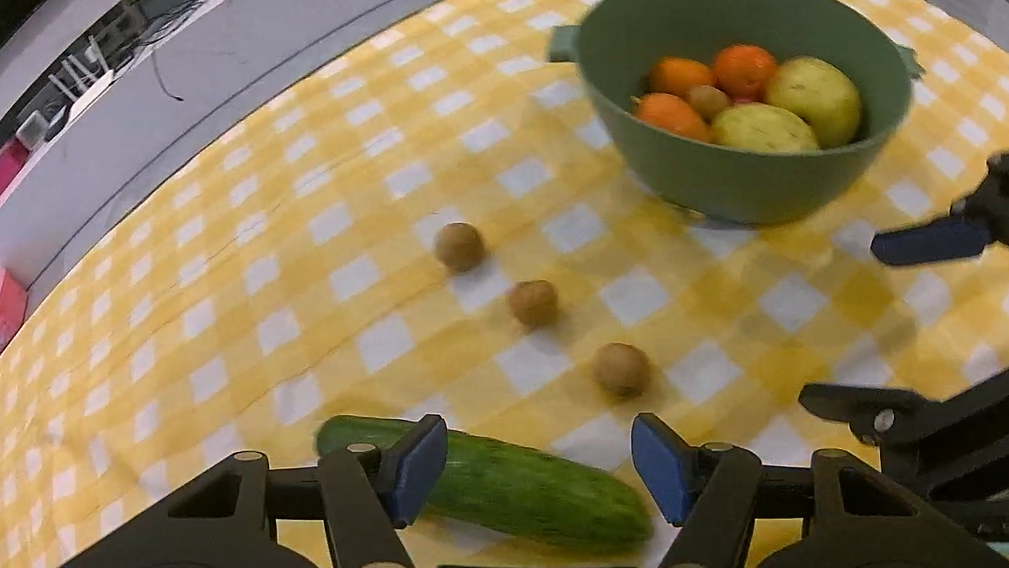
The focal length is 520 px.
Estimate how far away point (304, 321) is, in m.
0.300
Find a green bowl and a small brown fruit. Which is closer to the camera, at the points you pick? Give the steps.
Green bowl: at (692, 16), depth ≈ 31.4 cm
Small brown fruit: at (459, 246), depth ≈ 28.5 cm
Compare the depths: 28.5 < 31.4
Closer to the camera: small brown fruit
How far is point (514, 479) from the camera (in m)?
0.197
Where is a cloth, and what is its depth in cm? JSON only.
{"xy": [274, 293], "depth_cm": 31.8}
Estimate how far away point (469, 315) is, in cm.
28.0
